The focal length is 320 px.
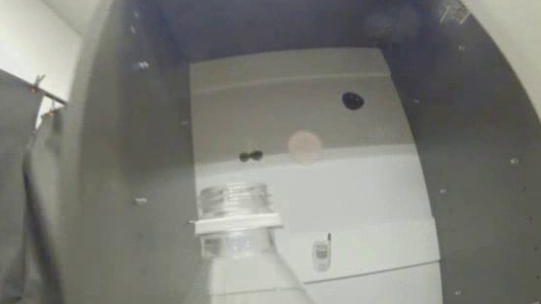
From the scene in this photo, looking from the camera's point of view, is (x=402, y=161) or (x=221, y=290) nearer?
(x=221, y=290)

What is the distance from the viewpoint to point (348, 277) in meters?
0.305

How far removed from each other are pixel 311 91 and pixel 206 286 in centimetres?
34.0

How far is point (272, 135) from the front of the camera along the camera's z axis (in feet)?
1.234

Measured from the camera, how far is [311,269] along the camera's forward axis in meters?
0.310

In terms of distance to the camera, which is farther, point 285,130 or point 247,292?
point 285,130

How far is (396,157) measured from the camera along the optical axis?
1.165ft

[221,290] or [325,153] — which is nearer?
[221,290]

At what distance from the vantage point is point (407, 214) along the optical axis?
1.071 ft

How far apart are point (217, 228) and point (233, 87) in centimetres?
32.9

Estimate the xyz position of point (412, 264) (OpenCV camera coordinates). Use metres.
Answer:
(0.160, 0.131, 0.304)

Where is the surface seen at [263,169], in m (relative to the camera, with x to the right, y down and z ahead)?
(-0.008, 0.022, 0.360)

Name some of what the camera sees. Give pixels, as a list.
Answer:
- open cabinet [485,264]

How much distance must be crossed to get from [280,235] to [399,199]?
143 mm

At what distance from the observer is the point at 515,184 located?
198 mm

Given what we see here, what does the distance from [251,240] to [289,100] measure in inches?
12.11

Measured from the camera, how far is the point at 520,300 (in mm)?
171

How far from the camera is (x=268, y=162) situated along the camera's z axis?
363mm
